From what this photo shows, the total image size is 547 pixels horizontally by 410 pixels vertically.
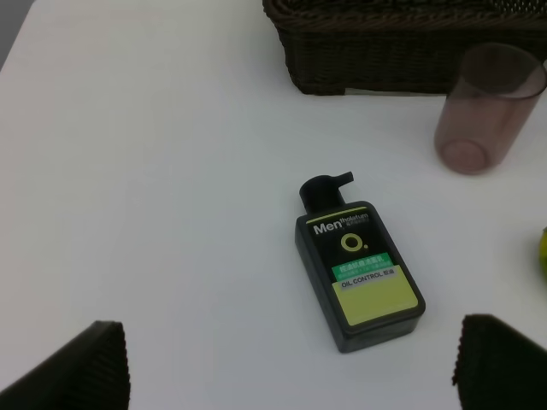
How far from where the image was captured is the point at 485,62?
1.395ft

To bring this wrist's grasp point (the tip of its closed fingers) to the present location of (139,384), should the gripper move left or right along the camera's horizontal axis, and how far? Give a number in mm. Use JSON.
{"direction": "left", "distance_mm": 100}

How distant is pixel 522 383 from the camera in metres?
0.094

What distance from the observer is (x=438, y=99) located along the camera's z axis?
0.547 metres

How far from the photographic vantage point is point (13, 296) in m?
0.405

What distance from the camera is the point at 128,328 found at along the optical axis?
15.38 inches

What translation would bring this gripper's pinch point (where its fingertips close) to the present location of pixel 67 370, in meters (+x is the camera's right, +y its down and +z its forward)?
(-0.042, 0.000, -0.028)

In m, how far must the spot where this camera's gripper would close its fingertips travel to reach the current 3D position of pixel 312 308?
0.283

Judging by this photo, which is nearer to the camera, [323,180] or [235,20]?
[323,180]

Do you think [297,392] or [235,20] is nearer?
[297,392]

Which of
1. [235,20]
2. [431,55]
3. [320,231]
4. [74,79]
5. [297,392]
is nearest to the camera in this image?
[297,392]

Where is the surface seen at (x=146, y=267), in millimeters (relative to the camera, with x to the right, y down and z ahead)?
(-106, 49, 422)

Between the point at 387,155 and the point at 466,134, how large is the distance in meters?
0.080

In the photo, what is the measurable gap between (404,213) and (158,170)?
22.8cm

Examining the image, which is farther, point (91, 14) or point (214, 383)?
point (91, 14)

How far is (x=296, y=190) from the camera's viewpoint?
0.473 m

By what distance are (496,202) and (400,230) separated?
0.311 ft

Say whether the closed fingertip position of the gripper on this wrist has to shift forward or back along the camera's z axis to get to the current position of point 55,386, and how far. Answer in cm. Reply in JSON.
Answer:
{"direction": "back", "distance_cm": 3.4}

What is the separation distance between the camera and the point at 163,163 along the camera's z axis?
0.490 meters

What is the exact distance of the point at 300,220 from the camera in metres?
0.403

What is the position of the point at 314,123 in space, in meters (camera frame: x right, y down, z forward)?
(0.038, -0.085, 0.526)

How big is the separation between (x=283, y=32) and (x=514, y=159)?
24.9 cm

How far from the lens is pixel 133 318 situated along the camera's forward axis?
0.395m

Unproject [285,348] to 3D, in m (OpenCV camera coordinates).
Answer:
(0.006, 0.104, 0.382)

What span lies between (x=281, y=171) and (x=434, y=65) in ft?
0.587

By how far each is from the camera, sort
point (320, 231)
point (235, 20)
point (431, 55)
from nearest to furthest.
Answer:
point (320, 231), point (431, 55), point (235, 20)

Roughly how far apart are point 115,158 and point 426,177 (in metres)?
0.292
